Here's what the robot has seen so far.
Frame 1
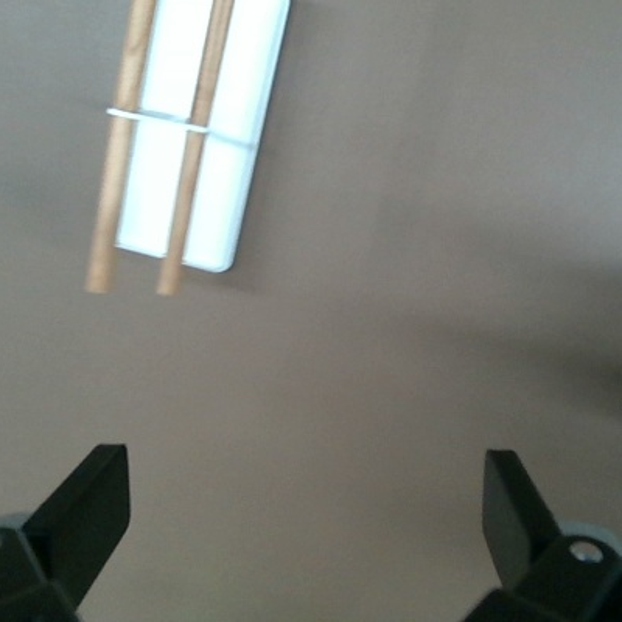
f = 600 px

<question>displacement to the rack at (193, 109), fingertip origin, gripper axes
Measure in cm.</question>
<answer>left by 9.2 / up by 13.8 / forward by 25.2</answer>
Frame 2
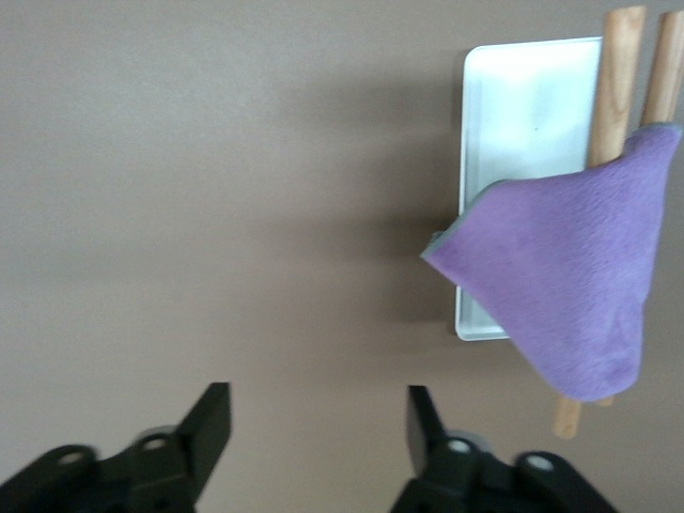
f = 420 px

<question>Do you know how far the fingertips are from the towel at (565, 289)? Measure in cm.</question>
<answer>14.7</answer>
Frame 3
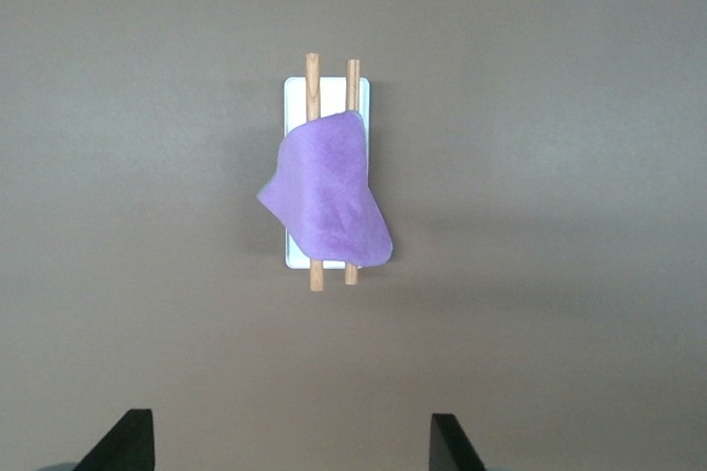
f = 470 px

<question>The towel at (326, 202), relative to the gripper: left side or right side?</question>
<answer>right</answer>
